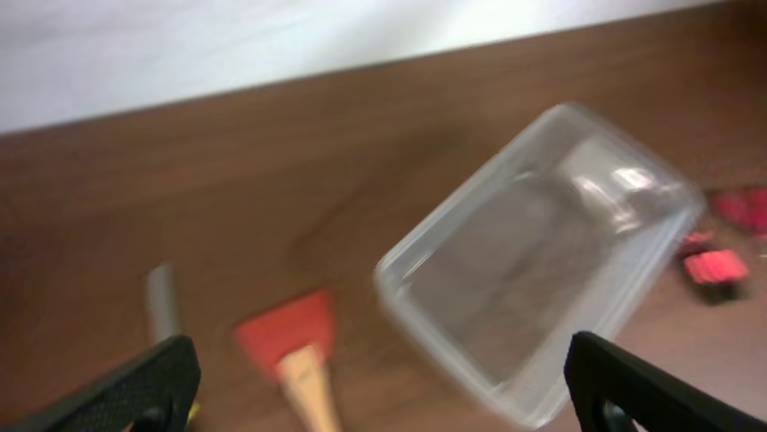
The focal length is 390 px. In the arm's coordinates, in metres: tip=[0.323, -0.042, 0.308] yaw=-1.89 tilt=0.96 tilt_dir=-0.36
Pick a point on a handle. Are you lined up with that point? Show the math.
Handle: at (302, 371)
Spot straight below the gripper: (363, 411)
Offset right in the image ≈ -0.061 m
Offset up in the image ≈ 0.034 m
Image right, in the arm's axes = (cos(yaw), sin(yaw)) = (cos(-1.89), sin(-1.89)) = (-0.314, -0.949)
Image up, in the arm's axes = (-sin(yaw), cos(yaw)) = (0.949, -0.314)
Move = offset right × image right + offset up × image up = -0.061 × (-0.314, -0.949) + 0.034 × (0.949, -0.314) = (0.051, 0.047) m
Goal = tip + move = (0.323, -0.042) + (0.051, 0.047) = (0.374, 0.005) m
Length of the move = √(0.051² + 0.047²) = 0.069 m
Lined up (within 0.02 m)? 0.069 ≥ 0.02, so no
